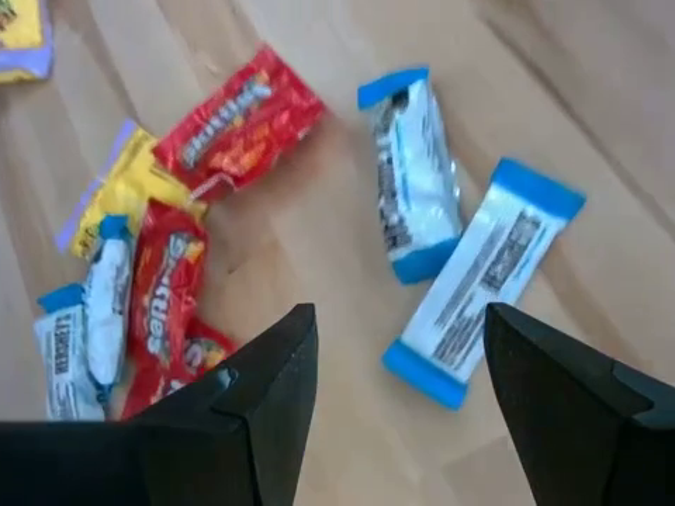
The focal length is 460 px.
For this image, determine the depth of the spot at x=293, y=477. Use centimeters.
8 centimeters

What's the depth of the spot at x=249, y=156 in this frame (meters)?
0.21 meters

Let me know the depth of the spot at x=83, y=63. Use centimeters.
31 centimeters

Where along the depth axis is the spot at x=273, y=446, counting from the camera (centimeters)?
7 centimeters

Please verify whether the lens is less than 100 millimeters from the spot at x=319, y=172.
nope

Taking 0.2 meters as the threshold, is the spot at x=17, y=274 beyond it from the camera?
yep

